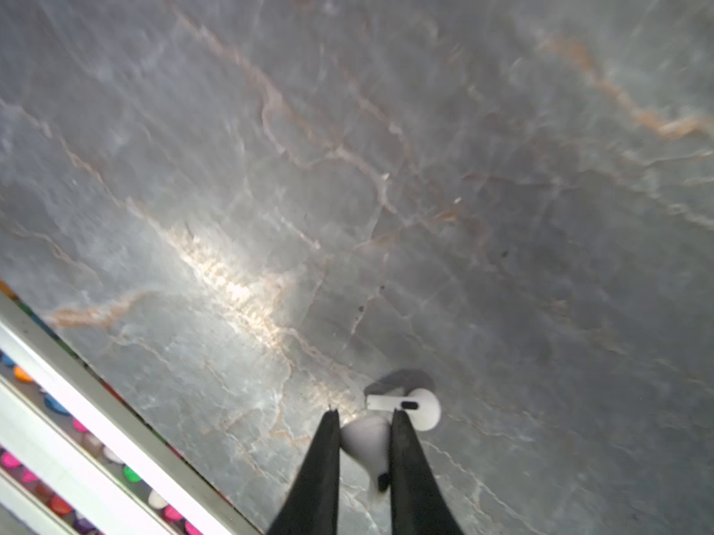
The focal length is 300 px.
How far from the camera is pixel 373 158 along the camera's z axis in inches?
5.10

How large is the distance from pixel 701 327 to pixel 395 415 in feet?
0.568

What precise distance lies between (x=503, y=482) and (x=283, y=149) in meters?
0.182

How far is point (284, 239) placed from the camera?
0.131 m

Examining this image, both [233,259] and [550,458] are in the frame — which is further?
[550,458]

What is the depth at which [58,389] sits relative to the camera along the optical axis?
0.136 m

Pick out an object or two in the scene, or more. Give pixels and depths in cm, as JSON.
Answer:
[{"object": "white earbud", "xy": [365, 440], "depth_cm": 9.2}]

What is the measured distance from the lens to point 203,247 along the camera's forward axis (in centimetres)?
13.0

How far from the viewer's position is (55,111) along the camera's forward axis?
121 mm

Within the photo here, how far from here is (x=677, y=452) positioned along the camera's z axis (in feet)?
0.512

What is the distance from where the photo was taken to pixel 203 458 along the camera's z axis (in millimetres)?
140

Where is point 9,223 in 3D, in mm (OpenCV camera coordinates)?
(-141, -17, 124)

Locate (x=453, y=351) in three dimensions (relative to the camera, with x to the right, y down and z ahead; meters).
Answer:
(0.046, 0.037, 0.142)

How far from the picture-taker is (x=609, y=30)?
0.424 ft

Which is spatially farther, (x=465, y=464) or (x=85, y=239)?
(x=465, y=464)

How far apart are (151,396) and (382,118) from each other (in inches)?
5.98

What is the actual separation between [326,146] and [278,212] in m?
0.034
